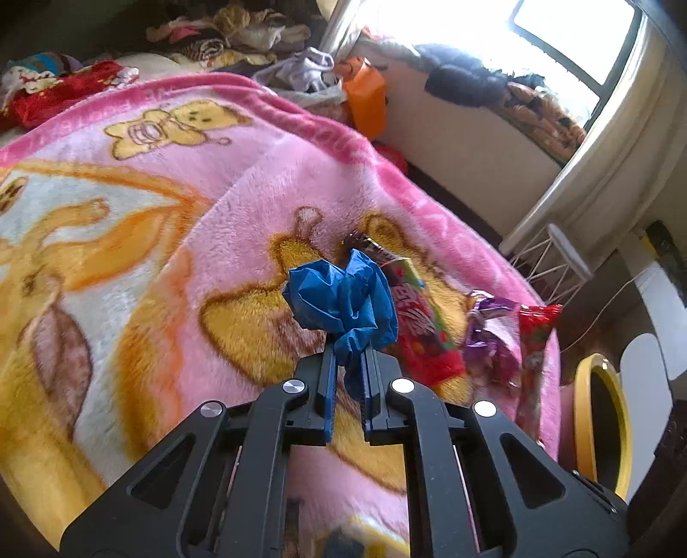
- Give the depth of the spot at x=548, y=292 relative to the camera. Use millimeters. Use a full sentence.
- The spot at x=548, y=292 has a depth from the camera of 967 mm.
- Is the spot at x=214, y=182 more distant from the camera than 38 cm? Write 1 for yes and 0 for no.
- 0
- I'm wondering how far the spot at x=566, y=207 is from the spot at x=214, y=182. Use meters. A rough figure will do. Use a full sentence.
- The vector from the spot at x=214, y=182 to the spot at x=566, y=207 has a length of 1.35 m.
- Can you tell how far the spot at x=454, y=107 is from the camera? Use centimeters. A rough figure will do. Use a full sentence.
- The z-distance from the camera to the spot at x=454, y=107 is 109 cm.
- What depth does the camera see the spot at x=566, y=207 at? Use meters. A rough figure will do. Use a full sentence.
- Looking through the camera, the spot at x=566, y=207 is about 0.88 m away.
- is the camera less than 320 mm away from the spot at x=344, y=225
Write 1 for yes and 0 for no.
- 1
